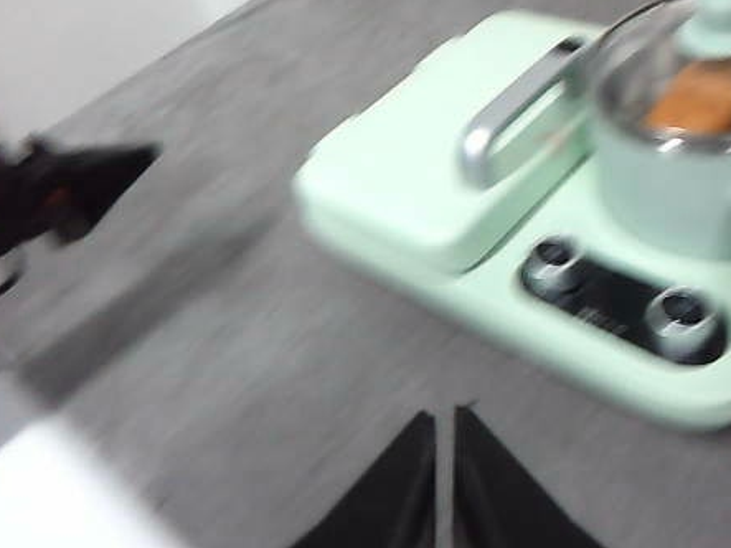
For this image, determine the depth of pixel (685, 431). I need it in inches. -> 16.4 inches
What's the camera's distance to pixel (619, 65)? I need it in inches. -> 17.4 inches
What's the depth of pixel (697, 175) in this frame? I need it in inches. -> 15.1 inches
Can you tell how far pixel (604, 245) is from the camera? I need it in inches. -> 18.1 inches
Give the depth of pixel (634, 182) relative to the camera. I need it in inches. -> 16.5 inches
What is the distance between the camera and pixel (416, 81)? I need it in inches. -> 23.4 inches
